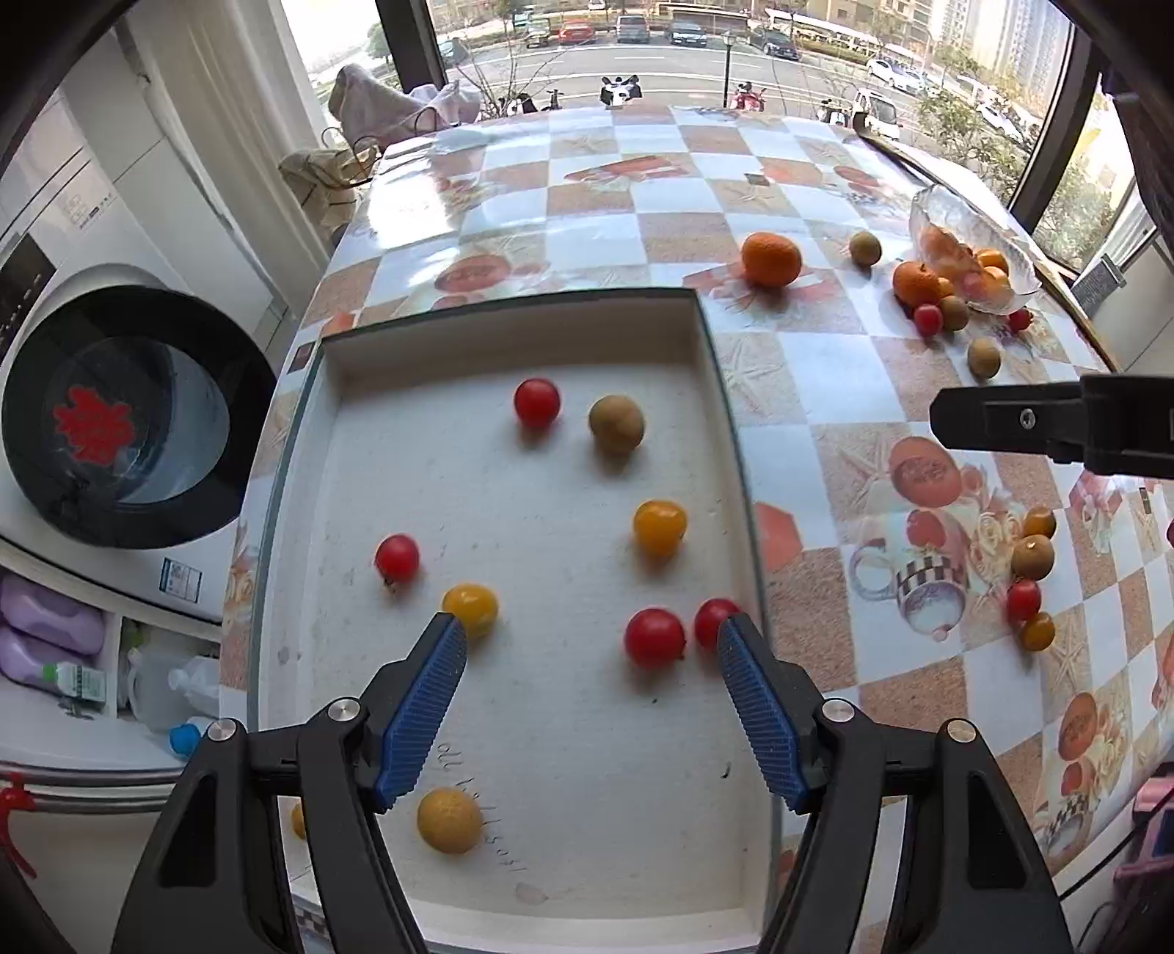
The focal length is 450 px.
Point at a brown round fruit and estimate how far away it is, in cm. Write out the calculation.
Location: (615, 425)
Edge pixels: (604, 397), (631, 451)
Size in the image = sqrt((631 - 604)**2 + (451 - 397)**2) = 60 px
Real size ~ 2.6 cm
Distance from the camera = focal length * real size / size in the image = 450 * 2.6 / 60 = 19.5 cm
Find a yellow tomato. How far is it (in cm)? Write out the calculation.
Location: (471, 609)
Edge pixels: (456, 585), (492, 630)
Size in the image = sqrt((492 - 456)**2 + (630 - 585)**2) = 58 px
Real size ~ 2.2 cm
Distance from the camera = focal length * real size / size in the image = 450 * 2.2 / 58 = 17.1 cm
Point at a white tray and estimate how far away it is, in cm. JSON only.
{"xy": [505, 330], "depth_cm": 22.3}
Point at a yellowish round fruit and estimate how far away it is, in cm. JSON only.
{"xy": [448, 820], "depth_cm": 12.8}
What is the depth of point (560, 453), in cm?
20.7
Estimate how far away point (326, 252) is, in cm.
81.7
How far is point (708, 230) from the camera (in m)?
0.272
